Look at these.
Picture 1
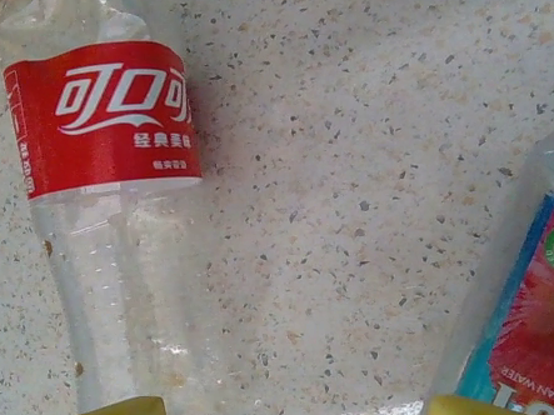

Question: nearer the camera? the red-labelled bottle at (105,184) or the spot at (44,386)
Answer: The red-labelled bottle at (105,184).

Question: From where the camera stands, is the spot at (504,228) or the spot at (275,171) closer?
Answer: The spot at (504,228).

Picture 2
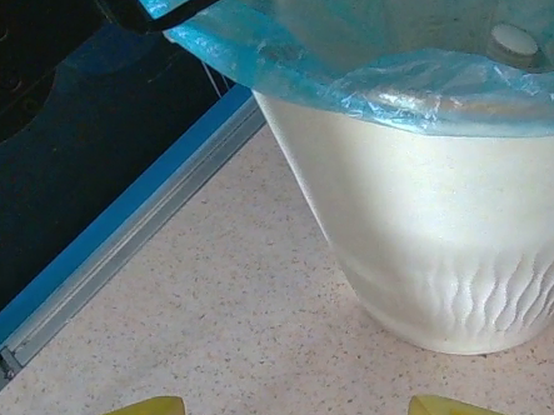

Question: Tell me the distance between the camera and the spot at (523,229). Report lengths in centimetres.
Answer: 22.9cm.

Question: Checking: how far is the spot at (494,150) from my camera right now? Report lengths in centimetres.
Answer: 17.7cm.

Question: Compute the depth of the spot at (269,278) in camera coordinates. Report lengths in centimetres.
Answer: 51.1cm.

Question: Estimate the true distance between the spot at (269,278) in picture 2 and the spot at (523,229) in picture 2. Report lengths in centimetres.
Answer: 31.5cm.

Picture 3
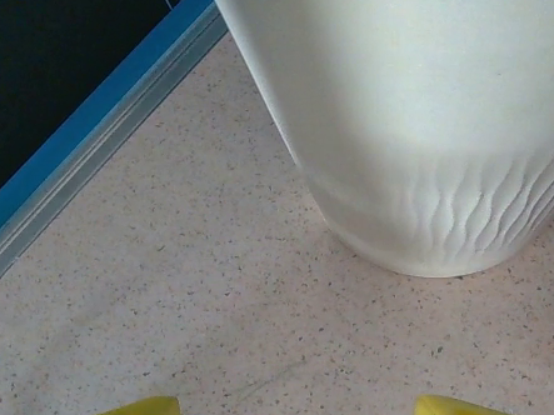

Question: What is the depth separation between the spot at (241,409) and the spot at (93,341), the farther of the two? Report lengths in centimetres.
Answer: 6.0cm.

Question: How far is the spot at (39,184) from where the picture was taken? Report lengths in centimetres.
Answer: 59.0cm.

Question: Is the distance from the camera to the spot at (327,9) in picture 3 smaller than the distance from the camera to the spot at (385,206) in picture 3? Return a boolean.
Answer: True

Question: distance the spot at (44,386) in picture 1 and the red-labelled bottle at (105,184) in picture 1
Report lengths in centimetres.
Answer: 15.3cm.

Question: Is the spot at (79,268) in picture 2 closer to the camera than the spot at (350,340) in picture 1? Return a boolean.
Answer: False

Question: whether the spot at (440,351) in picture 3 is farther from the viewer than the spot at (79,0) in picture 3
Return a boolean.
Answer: False

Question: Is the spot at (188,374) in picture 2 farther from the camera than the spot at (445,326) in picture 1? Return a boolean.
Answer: True

